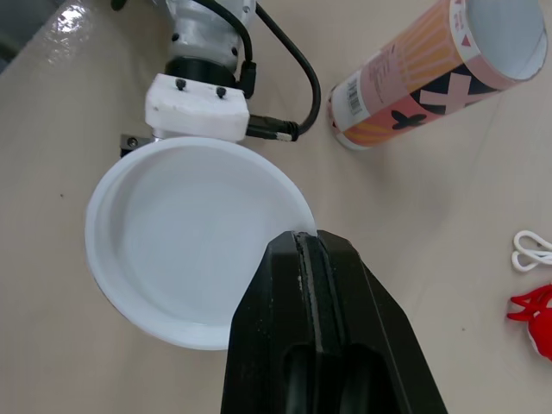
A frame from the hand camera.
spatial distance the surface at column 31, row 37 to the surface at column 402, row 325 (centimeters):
29.5
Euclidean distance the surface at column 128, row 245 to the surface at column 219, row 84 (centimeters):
13.1
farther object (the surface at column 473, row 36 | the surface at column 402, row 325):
surface at column 473, row 36
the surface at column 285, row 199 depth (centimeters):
10.0
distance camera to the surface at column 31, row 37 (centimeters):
23.2
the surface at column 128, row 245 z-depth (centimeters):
10.3
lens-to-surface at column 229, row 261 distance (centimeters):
11.2
